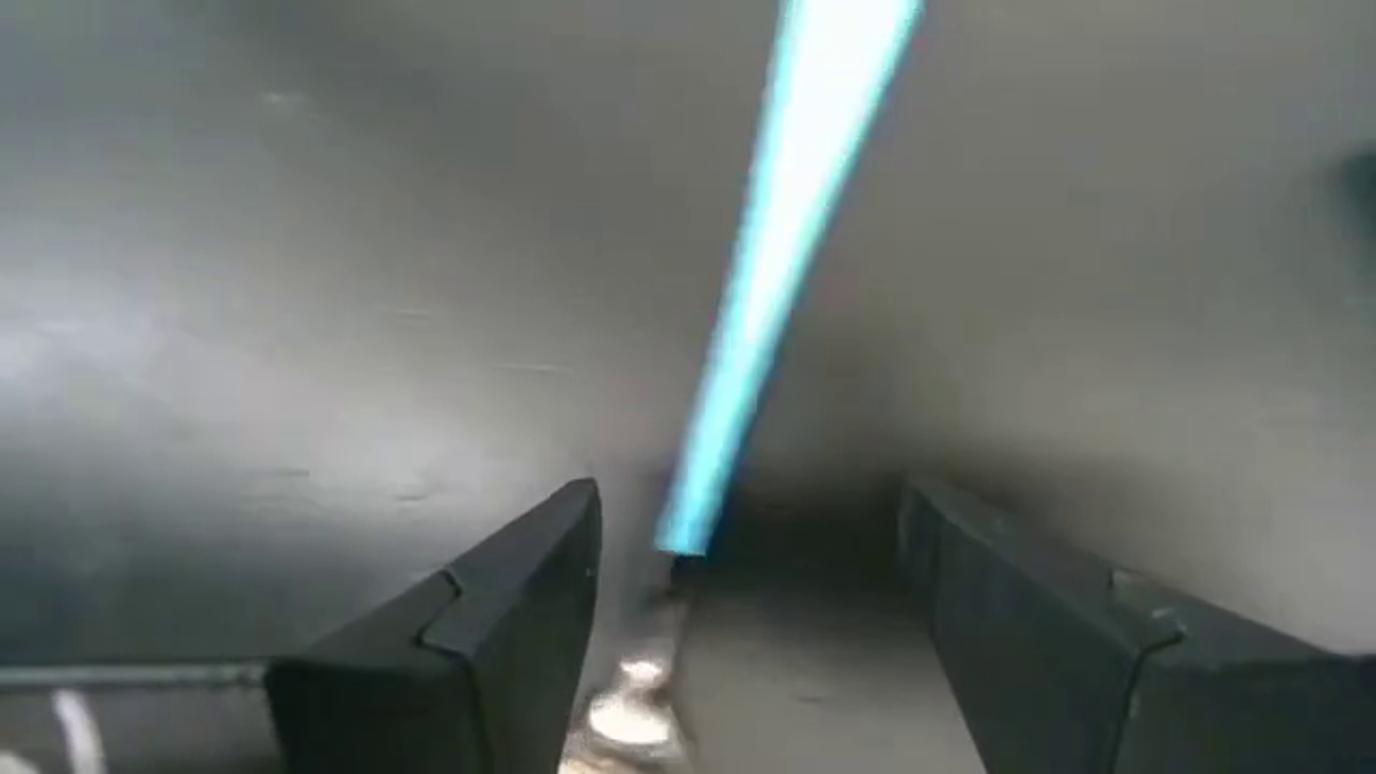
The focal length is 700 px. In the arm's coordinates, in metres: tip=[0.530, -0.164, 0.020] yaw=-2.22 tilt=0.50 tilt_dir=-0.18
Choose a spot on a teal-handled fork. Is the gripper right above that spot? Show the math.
Teal-handled fork: pixel (785, 237)
Where the gripper would land: (772, 507)
Offset right in the picture ~ 0.004 m
Offset up in the picture ~ 0.047 m
Picture right, in the arm's axes = (cos(yaw), sin(yaw)) = (cos(-2.22), sin(-2.22)) = (-0.605, -0.797)
Picture up, in the arm's axes = (-sin(yaw), cos(yaw)) = (0.797, -0.605)
Move = offset right * picture right + offset up * picture up = 0.004 * (-0.605, -0.797) + 0.047 * (0.797, -0.605) = (0.035, -0.032) m
New position = tip + move = (0.530, -0.164) + (0.035, -0.032) = (0.565, -0.196) m
Distance to move = sqrt(0.035**2 + (-0.032)**2) = 0.047 m
Lined up (within 0.02 m)? 0.047 >= 0.02, so no
